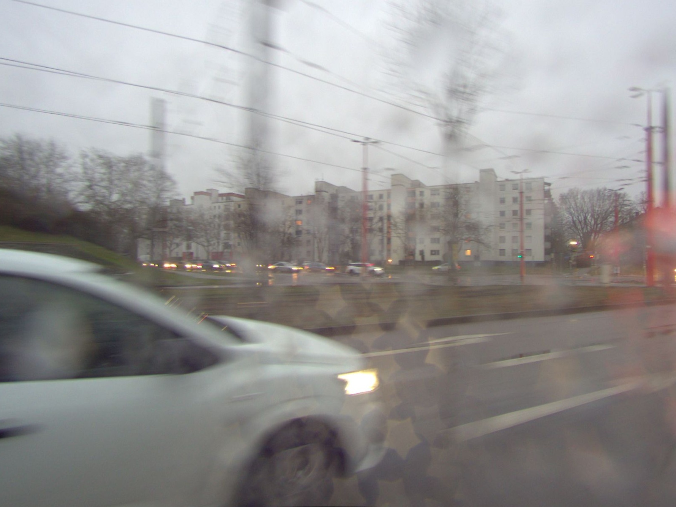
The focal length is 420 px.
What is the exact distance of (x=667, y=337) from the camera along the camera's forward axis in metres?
8.15

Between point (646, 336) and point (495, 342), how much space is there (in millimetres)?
2962

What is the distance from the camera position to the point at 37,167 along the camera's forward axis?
60488 millimetres

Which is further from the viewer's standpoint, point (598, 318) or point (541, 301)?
point (541, 301)

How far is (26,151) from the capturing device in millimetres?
62657

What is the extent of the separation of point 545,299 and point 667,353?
6.30 m

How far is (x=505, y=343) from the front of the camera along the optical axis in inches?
298

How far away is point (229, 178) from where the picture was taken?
848 inches

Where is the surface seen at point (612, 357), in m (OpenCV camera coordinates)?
(4.30, 1.57, 6.58)

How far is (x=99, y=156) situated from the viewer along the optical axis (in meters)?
72.5

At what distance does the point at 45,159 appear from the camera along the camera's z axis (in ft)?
196

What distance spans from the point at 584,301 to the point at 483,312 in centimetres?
468

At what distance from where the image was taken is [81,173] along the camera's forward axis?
218 feet

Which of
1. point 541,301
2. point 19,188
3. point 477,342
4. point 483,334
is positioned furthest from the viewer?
point 19,188

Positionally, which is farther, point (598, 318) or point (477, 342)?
point (598, 318)

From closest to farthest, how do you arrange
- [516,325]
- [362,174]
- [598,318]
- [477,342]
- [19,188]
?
[477,342], [516,325], [598,318], [362,174], [19,188]

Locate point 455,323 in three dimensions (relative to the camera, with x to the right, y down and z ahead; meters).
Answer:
(2.77, 1.58, 9.86)

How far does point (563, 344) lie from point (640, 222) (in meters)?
25.9

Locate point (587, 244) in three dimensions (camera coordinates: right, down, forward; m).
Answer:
(36.39, -1.29, 61.57)

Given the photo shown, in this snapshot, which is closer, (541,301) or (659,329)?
(659,329)

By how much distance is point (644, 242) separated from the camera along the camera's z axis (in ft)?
90.1

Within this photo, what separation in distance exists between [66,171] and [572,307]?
72.3m

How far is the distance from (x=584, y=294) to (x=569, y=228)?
1915cm
